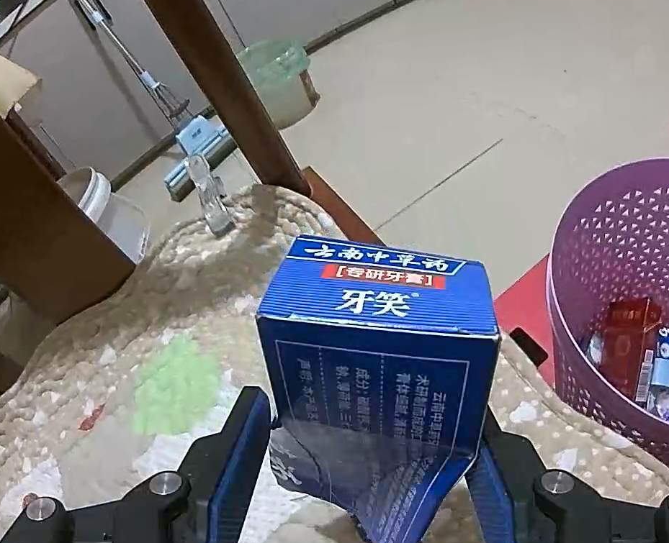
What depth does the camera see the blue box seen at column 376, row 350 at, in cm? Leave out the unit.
7.9
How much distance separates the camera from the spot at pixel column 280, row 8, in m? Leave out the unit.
1.380
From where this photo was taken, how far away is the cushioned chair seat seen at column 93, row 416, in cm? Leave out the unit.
30.2
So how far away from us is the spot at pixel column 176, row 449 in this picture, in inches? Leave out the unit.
9.8
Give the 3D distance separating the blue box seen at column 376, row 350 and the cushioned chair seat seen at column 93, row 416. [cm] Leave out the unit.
31.5
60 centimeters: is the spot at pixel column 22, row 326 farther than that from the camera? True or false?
true
